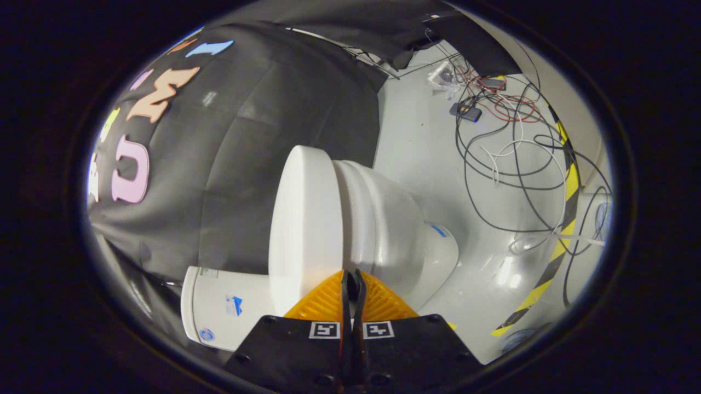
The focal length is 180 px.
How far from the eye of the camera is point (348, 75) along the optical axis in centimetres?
67.3

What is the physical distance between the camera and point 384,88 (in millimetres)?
858

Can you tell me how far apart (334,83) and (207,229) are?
894 mm

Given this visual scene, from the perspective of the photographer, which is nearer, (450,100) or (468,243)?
(468,243)

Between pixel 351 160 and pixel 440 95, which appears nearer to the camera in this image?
pixel 440 95

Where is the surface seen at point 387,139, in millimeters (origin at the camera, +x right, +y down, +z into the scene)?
(144, -333, 753)

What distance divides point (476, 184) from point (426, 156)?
21.6cm

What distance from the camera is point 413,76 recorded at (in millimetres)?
668

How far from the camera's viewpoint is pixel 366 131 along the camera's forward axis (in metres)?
0.78

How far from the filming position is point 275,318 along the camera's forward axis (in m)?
0.06

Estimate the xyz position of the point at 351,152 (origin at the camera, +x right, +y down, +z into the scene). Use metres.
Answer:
(-0.016, -0.258, 0.759)

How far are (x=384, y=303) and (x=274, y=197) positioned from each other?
63.9cm

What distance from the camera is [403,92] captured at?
28.14 inches

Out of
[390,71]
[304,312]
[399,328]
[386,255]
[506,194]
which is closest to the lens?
[399,328]

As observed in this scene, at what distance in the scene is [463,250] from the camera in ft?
1.28

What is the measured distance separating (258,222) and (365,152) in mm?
573

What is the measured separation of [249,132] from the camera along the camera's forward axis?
1.686ft
